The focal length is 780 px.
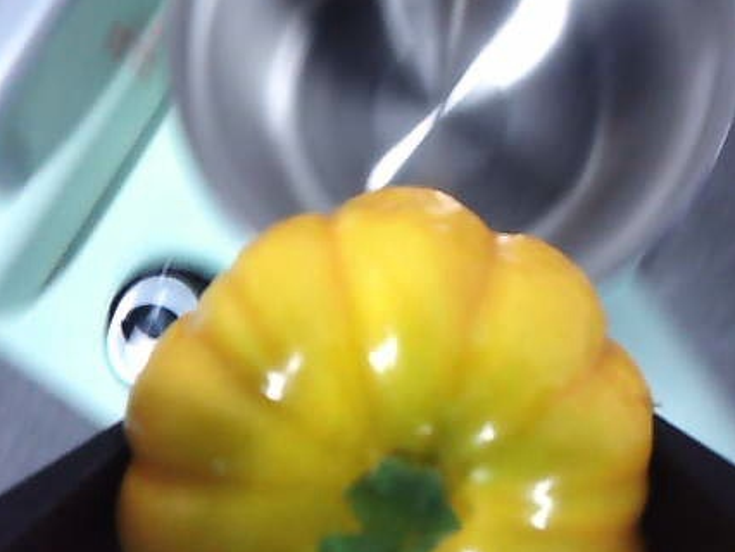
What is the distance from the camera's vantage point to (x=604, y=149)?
0.25 meters

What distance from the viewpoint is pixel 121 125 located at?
0.28 m

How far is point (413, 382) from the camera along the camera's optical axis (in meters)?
0.10

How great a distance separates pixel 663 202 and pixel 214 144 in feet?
0.41

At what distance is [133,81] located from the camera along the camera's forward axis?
0.903 feet

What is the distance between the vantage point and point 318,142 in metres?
0.28

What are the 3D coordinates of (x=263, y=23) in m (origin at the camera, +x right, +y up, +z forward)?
(-0.033, 0.081, 0.248)

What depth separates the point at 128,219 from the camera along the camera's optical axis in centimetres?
30.3

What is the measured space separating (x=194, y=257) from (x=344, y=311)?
21.3cm

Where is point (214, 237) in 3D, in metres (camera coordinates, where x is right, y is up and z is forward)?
(-0.059, 0.015, 0.301)

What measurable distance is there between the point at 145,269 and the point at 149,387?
8.21 inches

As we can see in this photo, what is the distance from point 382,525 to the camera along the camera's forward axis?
0.09m

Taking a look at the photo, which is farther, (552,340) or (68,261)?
(68,261)

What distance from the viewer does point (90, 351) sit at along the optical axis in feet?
1.00

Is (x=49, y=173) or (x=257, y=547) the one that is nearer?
(x=257, y=547)

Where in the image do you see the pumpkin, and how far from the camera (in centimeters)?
(387, 439), 9.5 centimeters

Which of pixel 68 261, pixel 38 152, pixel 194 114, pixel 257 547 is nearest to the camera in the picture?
pixel 257 547

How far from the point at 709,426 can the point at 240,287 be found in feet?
0.98
